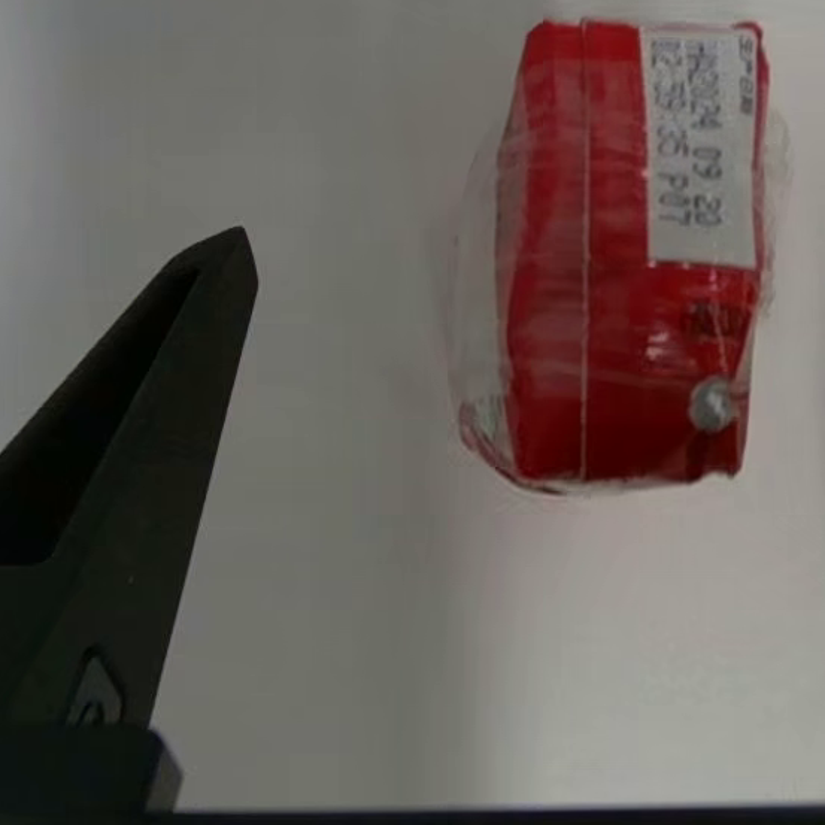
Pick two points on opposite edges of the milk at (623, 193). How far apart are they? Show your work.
Actual size ≈ 4.8 cm
Endpoints: (575, 490), (651, 24)
Size in pixels = √((651 - 575)² + (490 - 24)²) = 472 px
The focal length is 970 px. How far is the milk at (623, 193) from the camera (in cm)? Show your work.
Distance from the camera = focal length × actual size / size in pixels = 970 × 4.8 / 472 = 9.9 cm
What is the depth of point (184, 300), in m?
0.105
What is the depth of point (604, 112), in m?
0.094
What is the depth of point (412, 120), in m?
0.190
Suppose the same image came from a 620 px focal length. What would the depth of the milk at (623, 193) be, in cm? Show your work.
Distance from the camera = focal length × actual size / size in pixels = 620 × 4.8 / 472 = 6.3 cm
